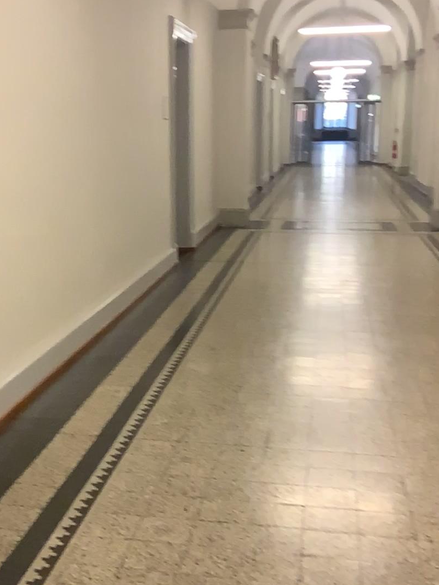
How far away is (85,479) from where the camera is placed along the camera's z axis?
366cm

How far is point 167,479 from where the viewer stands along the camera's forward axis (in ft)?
12.1

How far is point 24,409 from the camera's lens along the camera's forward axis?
179 inches

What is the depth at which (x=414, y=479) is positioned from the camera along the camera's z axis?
148 inches

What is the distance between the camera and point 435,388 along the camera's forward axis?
16.2 feet

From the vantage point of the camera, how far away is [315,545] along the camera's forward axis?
3.15 metres

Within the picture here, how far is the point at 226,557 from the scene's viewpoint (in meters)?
3.05
